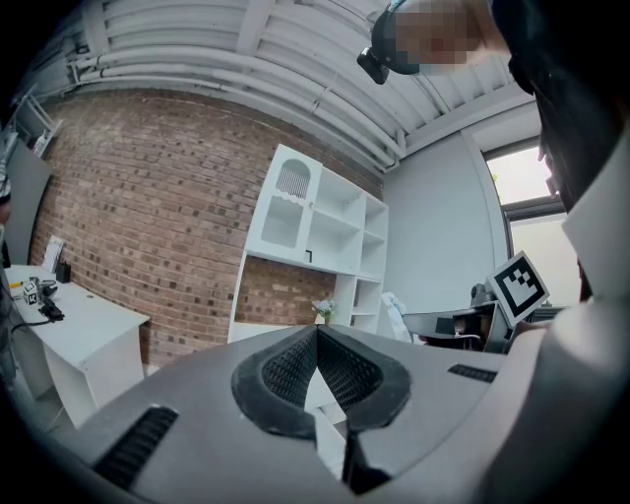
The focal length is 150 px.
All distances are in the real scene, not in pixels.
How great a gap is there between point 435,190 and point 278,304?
1.692 m

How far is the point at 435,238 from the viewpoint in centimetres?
106.8

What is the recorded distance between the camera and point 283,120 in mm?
1154

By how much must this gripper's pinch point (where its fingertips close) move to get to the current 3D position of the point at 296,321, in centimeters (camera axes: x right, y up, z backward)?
(-15.1, -48.3, -93.8)

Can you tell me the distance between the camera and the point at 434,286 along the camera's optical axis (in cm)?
99.1

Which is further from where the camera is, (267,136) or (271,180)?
(267,136)

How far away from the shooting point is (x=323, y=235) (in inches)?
45.28

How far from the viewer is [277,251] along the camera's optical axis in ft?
2.312

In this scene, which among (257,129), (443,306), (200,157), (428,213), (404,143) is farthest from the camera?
(404,143)

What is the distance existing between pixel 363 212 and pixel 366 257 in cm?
40.6

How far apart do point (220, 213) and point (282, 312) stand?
31.62 inches

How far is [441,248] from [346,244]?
81.0 cm

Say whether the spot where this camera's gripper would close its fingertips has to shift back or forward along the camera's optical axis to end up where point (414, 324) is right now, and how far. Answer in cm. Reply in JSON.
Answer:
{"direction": "forward", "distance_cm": 5.1}

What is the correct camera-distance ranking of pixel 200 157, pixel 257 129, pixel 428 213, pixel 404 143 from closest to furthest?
pixel 200 157 < pixel 257 129 < pixel 428 213 < pixel 404 143

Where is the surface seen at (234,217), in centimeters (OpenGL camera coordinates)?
(-54.3, 22.3, -91.2)

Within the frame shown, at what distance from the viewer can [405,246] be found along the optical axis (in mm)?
1326

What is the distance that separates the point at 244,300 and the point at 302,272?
458mm

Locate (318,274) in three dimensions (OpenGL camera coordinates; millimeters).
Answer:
(21, -192, -1177)

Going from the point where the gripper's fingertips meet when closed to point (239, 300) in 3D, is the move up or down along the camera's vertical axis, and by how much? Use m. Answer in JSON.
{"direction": "down", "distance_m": 0.276}

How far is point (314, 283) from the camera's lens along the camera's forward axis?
1.151m

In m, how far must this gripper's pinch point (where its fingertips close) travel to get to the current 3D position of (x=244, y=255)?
0.637

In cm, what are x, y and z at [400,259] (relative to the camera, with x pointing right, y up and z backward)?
(82.8, -9.1, -134.3)

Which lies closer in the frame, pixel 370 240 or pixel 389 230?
pixel 370 240

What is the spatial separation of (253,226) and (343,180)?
0.709 m

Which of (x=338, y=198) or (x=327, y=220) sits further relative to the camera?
(x=338, y=198)

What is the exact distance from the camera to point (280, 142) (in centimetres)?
111.7

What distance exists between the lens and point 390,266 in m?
1.424
